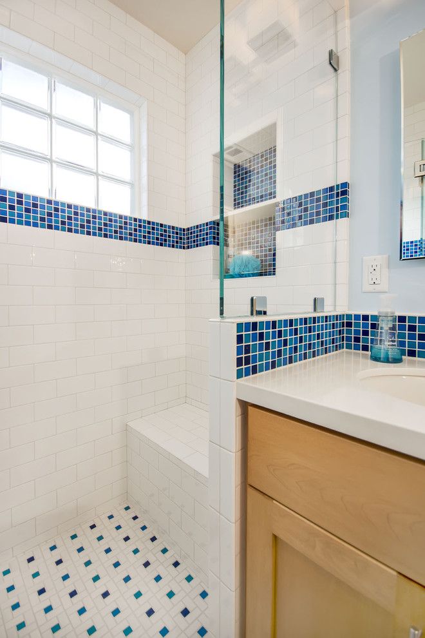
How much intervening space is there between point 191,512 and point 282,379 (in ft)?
3.13

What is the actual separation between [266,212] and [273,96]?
45 cm

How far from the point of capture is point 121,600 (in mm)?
1163

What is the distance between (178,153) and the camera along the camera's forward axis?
6.95 feet

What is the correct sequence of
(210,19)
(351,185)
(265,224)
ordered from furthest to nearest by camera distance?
(210,19), (351,185), (265,224)

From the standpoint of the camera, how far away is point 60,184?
1678 mm

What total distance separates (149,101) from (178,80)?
37cm

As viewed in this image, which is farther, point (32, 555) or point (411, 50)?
point (32, 555)

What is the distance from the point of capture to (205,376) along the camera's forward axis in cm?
204

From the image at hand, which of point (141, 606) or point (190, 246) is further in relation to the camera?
point (190, 246)

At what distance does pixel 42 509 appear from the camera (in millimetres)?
1479

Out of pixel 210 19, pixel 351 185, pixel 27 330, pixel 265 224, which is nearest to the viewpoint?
pixel 265 224

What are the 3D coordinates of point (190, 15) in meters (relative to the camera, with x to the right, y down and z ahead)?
(-0.13, -1.89, 1.82)

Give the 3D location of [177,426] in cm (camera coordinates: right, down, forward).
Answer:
(-21, 65, 176)

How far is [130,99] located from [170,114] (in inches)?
11.3

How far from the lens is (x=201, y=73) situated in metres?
2.02

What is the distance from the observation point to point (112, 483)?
5.71ft

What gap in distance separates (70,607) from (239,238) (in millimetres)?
1524

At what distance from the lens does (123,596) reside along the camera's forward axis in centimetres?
118

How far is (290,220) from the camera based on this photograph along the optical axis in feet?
3.51

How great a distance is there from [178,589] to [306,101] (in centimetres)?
205

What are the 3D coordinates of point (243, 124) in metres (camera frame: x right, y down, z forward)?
(0.10, -0.63, 0.95)

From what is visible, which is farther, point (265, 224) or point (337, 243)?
point (337, 243)
